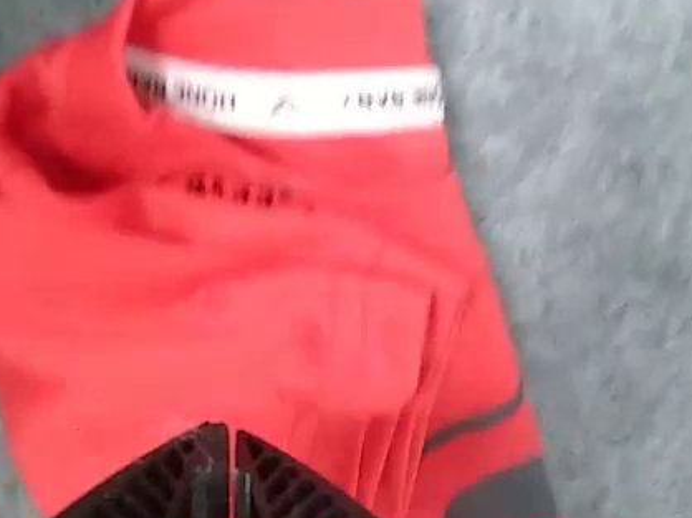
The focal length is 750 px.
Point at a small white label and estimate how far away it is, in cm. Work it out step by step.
Position in the image: (252, 101)
Edges: (280, 135), (285, 71)
Span in pixels = √((285 - 280)² + (135 - 71)²) = 64 px
True span ≈ 1.3 cm
Distance from the camera = focal length · true span / span in pixels = 750 · 1.3 / 64 = 15.2 cm
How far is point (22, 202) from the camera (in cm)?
15.4
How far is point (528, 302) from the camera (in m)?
0.18
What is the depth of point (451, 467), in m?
0.18
